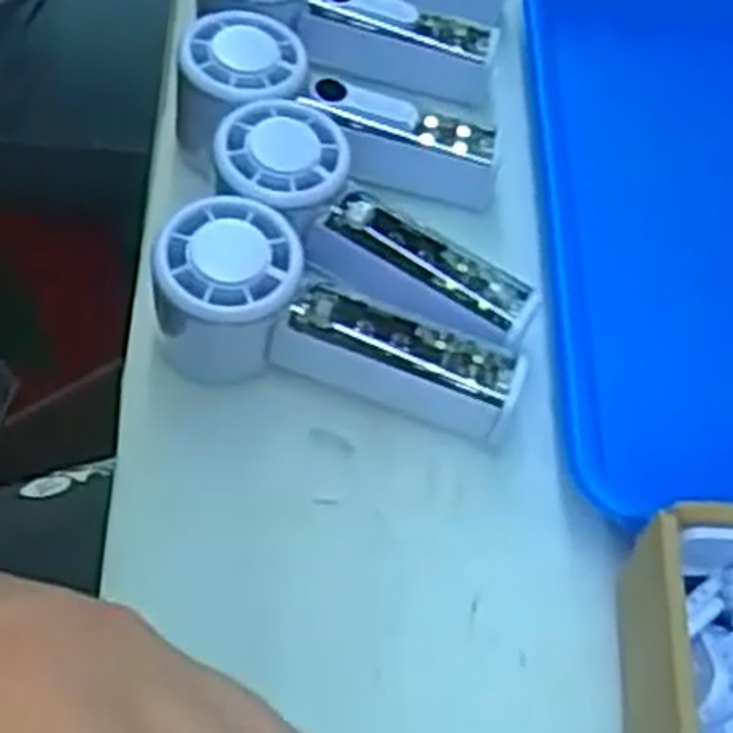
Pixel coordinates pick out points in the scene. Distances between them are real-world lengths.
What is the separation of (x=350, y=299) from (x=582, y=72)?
0.864ft

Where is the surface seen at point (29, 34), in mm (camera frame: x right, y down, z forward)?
(-255, -252, 833)

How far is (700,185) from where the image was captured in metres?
0.657

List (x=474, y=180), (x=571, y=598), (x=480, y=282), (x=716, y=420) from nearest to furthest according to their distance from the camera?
(x=571, y=598) → (x=480, y=282) → (x=474, y=180) → (x=716, y=420)

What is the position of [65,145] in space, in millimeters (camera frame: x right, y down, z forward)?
(-231, -171, 853)

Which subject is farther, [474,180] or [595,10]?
[595,10]

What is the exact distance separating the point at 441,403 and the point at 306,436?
2.27 inches

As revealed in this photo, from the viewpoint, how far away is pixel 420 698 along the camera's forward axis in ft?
1.345

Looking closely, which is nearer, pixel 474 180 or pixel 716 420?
pixel 474 180

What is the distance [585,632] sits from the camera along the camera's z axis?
412 millimetres

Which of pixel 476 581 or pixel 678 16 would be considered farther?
pixel 678 16

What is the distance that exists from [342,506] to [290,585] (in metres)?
0.037

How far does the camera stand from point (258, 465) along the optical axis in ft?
1.490

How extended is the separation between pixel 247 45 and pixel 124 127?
39.5 centimetres

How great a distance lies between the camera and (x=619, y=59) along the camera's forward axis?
0.614 m

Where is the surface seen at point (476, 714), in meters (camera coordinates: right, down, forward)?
(0.040, 0.124, 0.406)

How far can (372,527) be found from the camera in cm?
44.3

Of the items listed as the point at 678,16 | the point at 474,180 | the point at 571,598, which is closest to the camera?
the point at 571,598

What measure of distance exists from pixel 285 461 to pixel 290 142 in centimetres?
13.4

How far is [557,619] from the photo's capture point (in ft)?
1.364

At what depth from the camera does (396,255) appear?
0.458 metres

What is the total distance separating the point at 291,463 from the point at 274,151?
5.09 inches

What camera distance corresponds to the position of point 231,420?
462 millimetres
